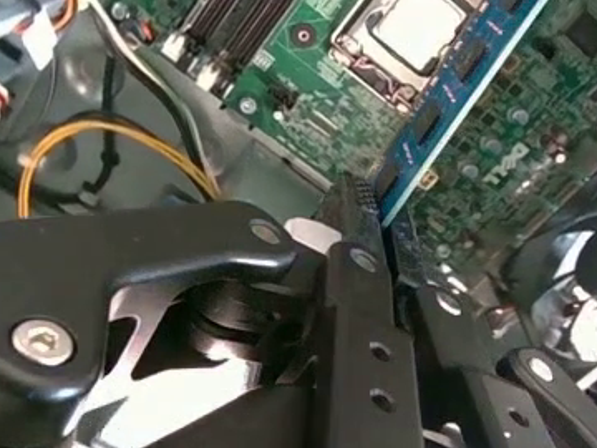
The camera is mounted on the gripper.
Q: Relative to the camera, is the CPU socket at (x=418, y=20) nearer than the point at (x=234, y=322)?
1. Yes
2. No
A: 2. No
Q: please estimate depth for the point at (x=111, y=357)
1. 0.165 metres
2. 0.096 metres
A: 2. 0.096 metres
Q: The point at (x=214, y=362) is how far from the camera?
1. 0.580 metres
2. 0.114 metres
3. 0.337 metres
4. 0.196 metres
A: 2. 0.114 metres
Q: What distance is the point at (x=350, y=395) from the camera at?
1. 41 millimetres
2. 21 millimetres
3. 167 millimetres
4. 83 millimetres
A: 4. 83 millimetres
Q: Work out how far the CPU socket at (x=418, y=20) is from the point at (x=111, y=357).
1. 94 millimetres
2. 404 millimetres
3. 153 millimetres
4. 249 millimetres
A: 4. 249 millimetres
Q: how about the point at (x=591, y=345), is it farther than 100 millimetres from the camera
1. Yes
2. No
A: 1. Yes
